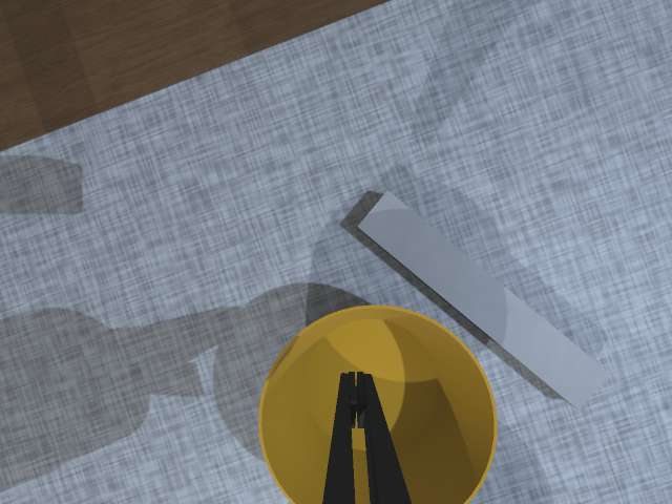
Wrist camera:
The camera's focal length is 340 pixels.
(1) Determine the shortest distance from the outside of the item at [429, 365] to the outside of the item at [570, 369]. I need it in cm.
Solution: 2.1
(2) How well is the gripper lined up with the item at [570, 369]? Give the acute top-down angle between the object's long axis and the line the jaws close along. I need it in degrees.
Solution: 38
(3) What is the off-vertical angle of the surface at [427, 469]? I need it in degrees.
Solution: 18
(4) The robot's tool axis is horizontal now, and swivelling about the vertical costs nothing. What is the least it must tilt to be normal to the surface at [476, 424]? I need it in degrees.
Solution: 15
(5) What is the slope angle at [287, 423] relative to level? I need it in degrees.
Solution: 72
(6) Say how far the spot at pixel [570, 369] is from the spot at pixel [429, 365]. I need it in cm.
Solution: 7.6
